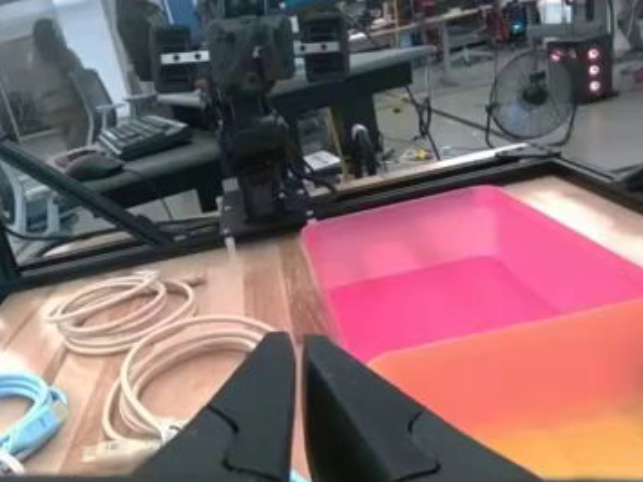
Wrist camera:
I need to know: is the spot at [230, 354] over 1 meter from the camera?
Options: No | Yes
No
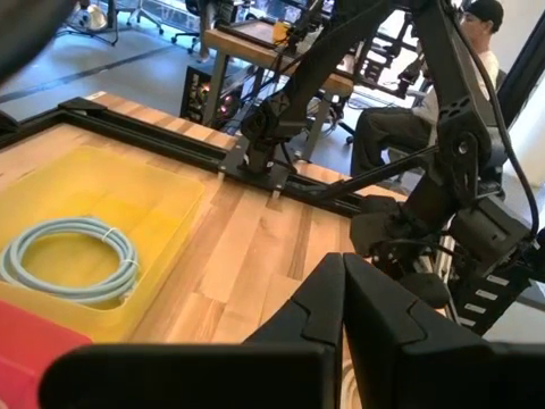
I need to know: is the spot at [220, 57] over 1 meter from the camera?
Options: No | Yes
Yes
